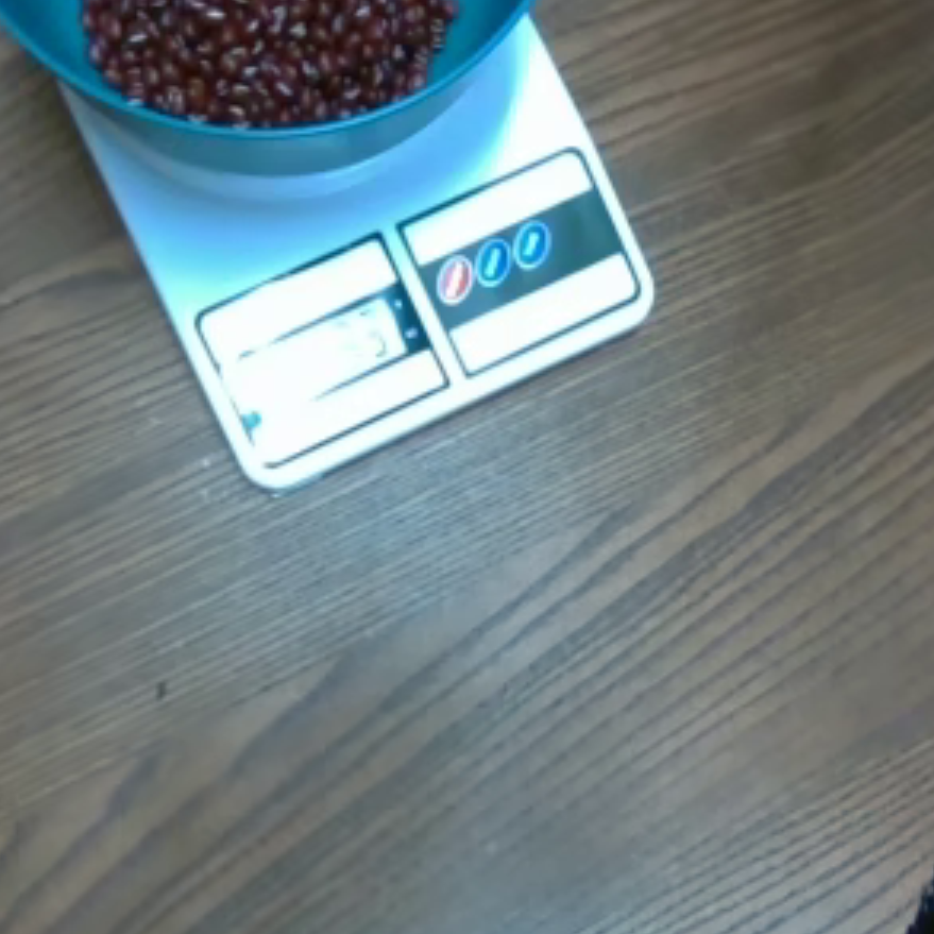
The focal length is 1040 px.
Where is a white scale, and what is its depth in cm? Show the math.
Location: (380, 285)
Edges: (159, 299), (572, 105)
Size in pixels = sqrt((572 - 159)**2 + (299 - 105)**2) = 456 px
Physical size ~ 15.2 cm
Depth = focal length * physical size / size in pixels = 1040 * 15.2 / 456 = 34.7 cm
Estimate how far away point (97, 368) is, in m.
0.351
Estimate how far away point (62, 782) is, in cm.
34.2
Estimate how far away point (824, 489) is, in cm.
36.5
